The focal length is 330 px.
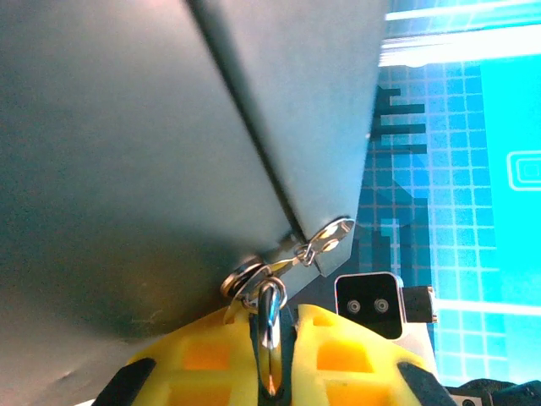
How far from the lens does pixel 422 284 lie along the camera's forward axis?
1.943 ft

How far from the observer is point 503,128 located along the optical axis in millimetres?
618

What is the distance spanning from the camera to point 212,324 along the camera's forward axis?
7.6 cm

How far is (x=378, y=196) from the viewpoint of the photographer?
644 mm

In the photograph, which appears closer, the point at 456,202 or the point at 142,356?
the point at 142,356

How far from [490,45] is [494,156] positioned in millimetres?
222

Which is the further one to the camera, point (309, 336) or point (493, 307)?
point (493, 307)

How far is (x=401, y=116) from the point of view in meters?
0.668

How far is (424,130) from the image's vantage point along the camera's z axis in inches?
25.65

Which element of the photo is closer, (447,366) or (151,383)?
(151,383)

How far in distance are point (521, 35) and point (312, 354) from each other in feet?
2.645

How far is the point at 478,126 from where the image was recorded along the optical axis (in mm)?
629

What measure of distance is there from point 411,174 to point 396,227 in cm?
10.9

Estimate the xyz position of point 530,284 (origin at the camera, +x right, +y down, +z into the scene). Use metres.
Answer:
(0.444, 0.140, 0.556)

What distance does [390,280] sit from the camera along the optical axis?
21.3cm

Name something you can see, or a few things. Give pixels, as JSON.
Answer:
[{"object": "silver key", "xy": [328, 239]}]

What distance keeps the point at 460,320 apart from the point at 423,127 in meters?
0.366

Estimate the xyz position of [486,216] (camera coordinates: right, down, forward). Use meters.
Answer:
(0.393, 0.026, 0.593)
